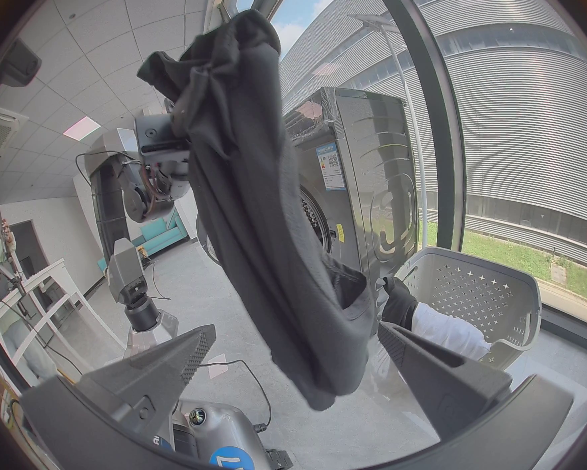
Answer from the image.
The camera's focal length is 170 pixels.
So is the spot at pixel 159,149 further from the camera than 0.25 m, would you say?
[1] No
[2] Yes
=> 1
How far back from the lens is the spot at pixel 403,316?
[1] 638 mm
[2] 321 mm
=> 2
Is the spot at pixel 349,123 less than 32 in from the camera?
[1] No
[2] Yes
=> 2
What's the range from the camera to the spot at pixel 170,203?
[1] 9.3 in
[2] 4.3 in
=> 1
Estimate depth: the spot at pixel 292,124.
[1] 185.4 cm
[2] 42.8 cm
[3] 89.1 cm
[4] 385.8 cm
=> 2
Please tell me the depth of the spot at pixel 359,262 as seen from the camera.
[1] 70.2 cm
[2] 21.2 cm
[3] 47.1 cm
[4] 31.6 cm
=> 3
